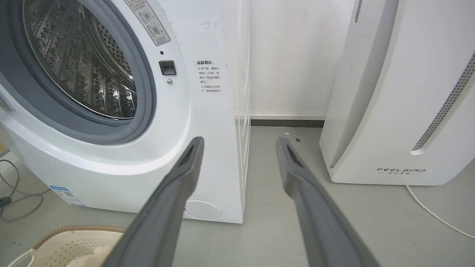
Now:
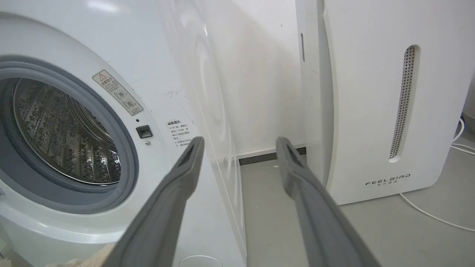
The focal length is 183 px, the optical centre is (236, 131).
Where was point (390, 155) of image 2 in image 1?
[414, 147]
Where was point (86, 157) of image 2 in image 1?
[98, 87]
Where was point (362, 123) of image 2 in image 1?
[401, 107]
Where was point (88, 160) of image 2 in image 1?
[100, 91]
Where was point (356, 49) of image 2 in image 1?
[428, 18]
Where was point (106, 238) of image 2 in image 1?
[116, 170]
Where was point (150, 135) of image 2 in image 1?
[174, 73]
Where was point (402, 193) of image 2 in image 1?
[408, 186]
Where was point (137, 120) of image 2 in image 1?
[161, 52]
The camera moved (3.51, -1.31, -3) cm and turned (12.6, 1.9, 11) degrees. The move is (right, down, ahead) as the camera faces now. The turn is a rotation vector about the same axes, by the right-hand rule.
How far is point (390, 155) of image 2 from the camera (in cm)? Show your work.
In image 1: (414, 147)
Lens distortion: too large to triangulate
Estimated depth ≈ 52.7 cm
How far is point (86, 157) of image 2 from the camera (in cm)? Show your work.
In image 1: (98, 87)
Lens distortion: small
With the camera's turn undone = (98, 87) rotated by (-12.6, -1.9, -11) degrees = (88, 155)
Parallax in x = 88 - 86 = 2 px, too small to triangulate
Estimated depth ≈ 65.0 cm
